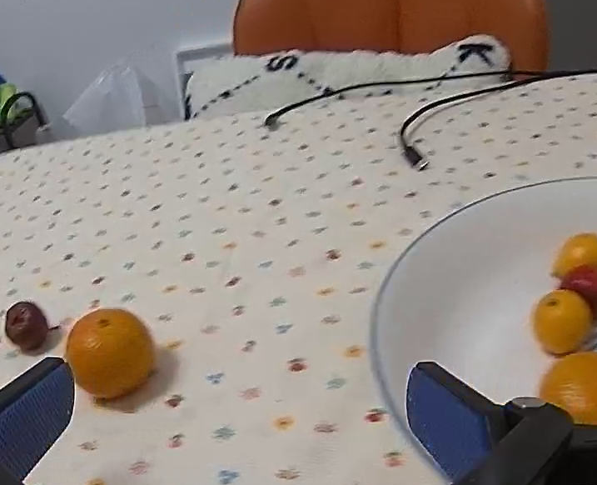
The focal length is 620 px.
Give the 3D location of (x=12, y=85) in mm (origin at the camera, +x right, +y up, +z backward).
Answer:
(-904, 500, -1787)

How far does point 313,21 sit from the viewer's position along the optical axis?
91.2 centimetres

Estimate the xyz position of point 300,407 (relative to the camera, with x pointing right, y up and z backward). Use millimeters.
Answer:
(1, -69, -253)

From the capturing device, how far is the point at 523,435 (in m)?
0.08

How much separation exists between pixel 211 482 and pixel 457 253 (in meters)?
0.14

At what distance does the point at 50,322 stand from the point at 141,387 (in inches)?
3.63

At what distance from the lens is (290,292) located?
32.3 cm

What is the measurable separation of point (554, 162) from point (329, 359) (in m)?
0.22

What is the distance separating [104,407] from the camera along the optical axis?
0.882 feet

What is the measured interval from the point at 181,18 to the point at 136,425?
1663 millimetres

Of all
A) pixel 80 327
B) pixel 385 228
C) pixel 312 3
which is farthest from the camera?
pixel 312 3

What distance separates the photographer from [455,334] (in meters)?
0.26

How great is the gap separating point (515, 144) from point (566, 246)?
17.0cm

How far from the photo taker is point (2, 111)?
67.54 inches

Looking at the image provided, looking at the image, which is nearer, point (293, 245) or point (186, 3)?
point (293, 245)

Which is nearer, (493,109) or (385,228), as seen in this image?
(385,228)

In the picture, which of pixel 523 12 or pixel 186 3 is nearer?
pixel 523 12

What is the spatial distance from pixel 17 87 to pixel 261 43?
1.32 m

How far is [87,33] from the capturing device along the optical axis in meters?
1.76

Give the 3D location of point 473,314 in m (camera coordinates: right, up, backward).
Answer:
(0.077, -0.032, -0.266)

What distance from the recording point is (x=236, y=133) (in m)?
0.53

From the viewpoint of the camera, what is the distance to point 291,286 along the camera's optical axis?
0.33 metres

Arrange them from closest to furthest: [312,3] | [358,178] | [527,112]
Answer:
[358,178]
[527,112]
[312,3]
